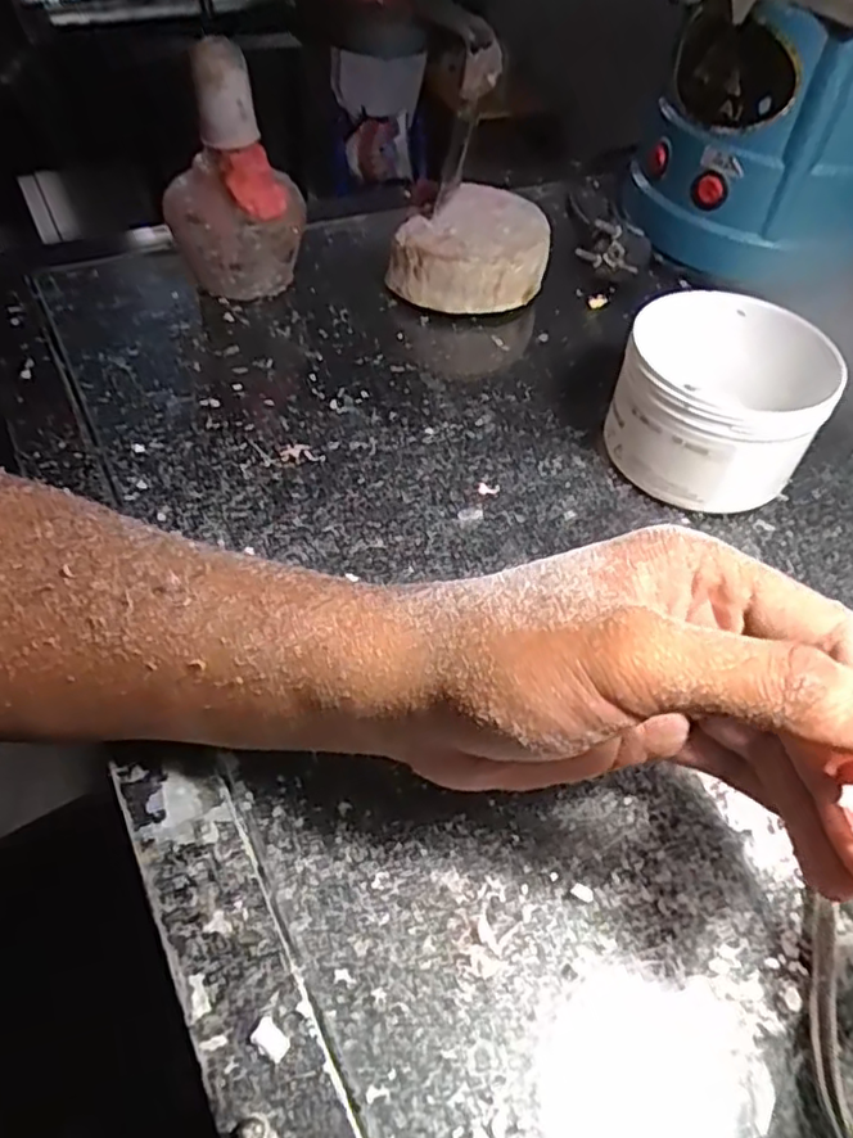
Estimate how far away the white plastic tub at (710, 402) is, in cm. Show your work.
Endpoints: (610, 402), (839, 402)
Physical size ≈ 10.7 cm
Size in pixels = 839 − 610 = 229 px
Focal length ≈ 780 px
Distance = focal length × physical size / size in pixels = 780 × 10.7 / 229 = 36.4 cm
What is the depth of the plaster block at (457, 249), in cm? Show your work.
Endpoints: (390, 250), (550, 250)
Physical size ≈ 9.4 cm
Size in pixels = 550 − 390 = 160 px
Distance = focal length × physical size / size in pixels = 780 × 9.4 / 160 = 45.8 cm
